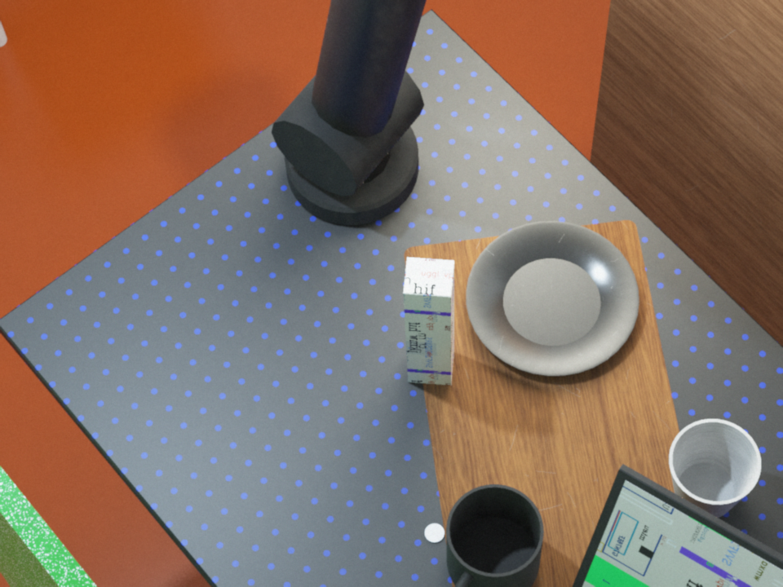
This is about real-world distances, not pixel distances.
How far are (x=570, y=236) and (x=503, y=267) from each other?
0.254 ft

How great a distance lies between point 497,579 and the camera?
175.1cm

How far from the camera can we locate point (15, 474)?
2733mm

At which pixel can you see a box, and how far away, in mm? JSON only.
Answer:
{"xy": [429, 319], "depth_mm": 1792}

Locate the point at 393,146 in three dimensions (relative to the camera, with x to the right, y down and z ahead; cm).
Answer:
(0.2, -15.1, 196.0)

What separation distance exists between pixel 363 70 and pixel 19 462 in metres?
1.196

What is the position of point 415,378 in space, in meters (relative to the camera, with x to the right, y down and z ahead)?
(0.024, 0.086, 1.918)

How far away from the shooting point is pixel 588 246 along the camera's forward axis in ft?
6.486

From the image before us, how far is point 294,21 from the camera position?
306.6 centimetres

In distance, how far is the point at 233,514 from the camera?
6.139ft

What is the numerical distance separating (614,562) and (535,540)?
123 millimetres

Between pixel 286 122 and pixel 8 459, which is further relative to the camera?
pixel 8 459

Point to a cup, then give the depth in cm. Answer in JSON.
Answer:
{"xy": [714, 465], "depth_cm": 187.4}

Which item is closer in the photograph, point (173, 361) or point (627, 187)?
point (173, 361)

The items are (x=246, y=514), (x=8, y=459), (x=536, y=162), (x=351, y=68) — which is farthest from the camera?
(x=8, y=459)

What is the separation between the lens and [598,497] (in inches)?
73.51

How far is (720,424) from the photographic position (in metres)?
1.817

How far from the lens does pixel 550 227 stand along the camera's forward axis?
198.6 centimetres

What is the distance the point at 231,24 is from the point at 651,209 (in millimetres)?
767
